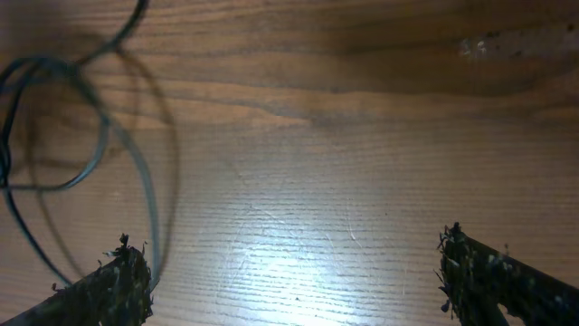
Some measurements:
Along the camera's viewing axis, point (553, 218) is 183 mm out.
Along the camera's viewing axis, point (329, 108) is 204 mm out.
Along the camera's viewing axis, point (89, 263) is 252 mm out.
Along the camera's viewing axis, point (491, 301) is 67 mm out.
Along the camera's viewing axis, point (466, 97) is 187 mm out.
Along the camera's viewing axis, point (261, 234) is 220 mm out.
